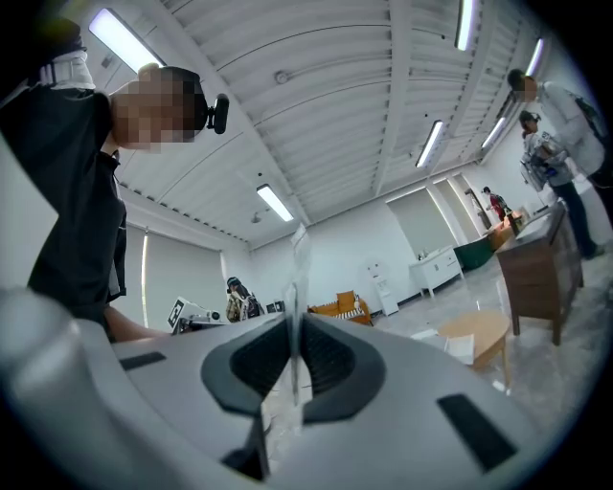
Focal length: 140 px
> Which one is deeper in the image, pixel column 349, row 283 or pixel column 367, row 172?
pixel column 349, row 283
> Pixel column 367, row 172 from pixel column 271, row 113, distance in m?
2.37
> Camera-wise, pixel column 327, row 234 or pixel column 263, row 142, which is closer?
pixel column 263, row 142
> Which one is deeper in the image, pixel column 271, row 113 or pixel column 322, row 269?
pixel column 322, row 269
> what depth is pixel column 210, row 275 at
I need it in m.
2.83
